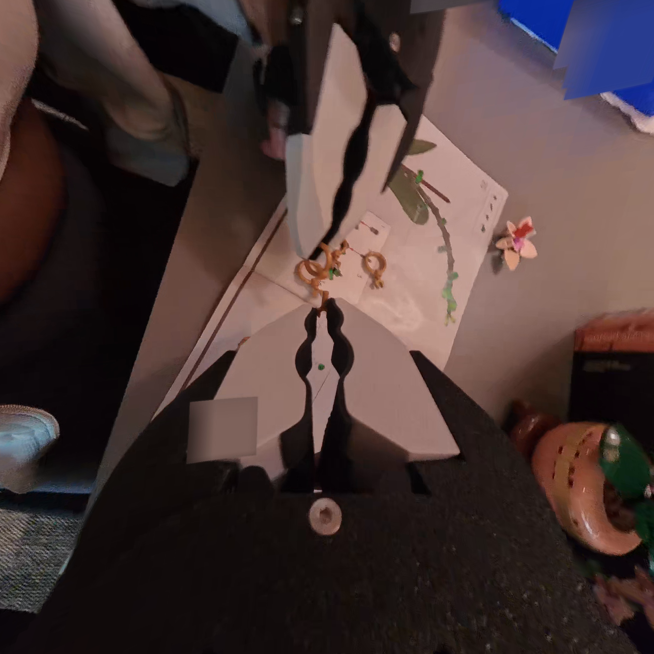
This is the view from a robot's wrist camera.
**Say the depth of the point at (432, 376).
A. 8 cm
B. 4 cm**
A.

**What's the camera's distance to the point at (648, 482)?
A. 16 cm
B. 34 cm
C. 8 cm**
A.

**quick check: the point at (126, 467) or the point at (114, 298) closer to cam?
A. the point at (126, 467)
B. the point at (114, 298)**
A.

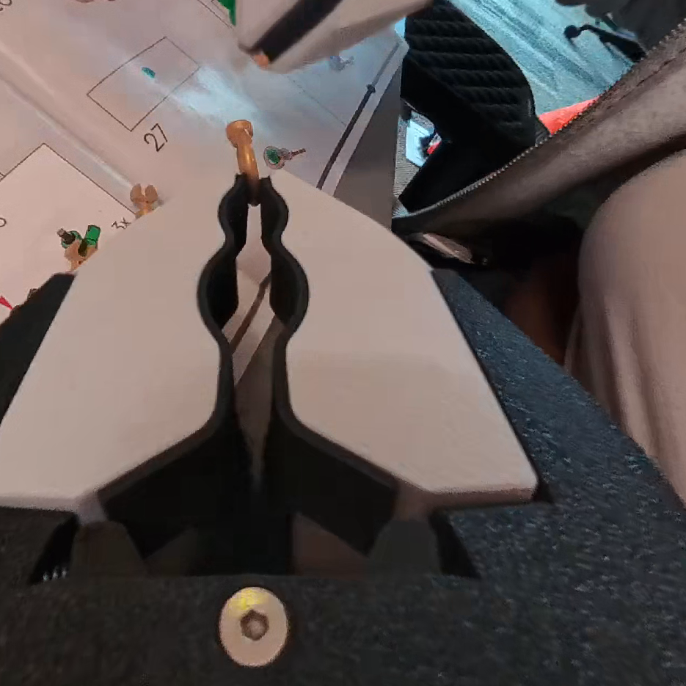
**Say the depth of the point at (188, 148).
A. 12 cm
B. 29 cm
C. 19 cm**
C.

**What's the camera's distance to the point at (338, 111)?
A. 25 cm
B. 12 cm
C. 3 cm
D. 6 cm**
A.

**quick check: the point at (659, 455) or the point at (9, 133) closer to cam?
A. the point at (659, 455)
B. the point at (9, 133)**
B.

